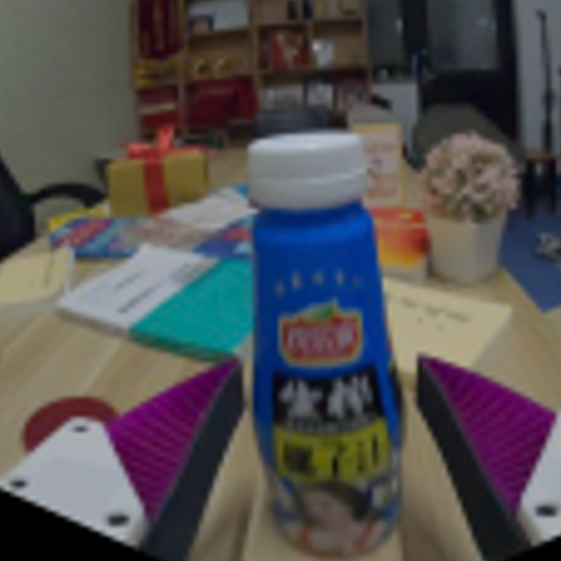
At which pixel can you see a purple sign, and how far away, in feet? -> I can't see the purple sign here.
Ranking the spot at pixel (71, 96) and the spot at pixel (250, 71) by distance from the camera, which comes out farther? Tell me briefly. -> The spot at pixel (250, 71), I'd say.
Range to the plastic bottle? Answer in a sentence. -> It's about 0.5ft away.
Point to a teal mat, then give the depth in feet. -> (210, 305), 1.5ft
From the spot at pixel (340, 7), how far is the spot at pixel (17, 191)? Answer in a sentence. -> I get 8.4ft.
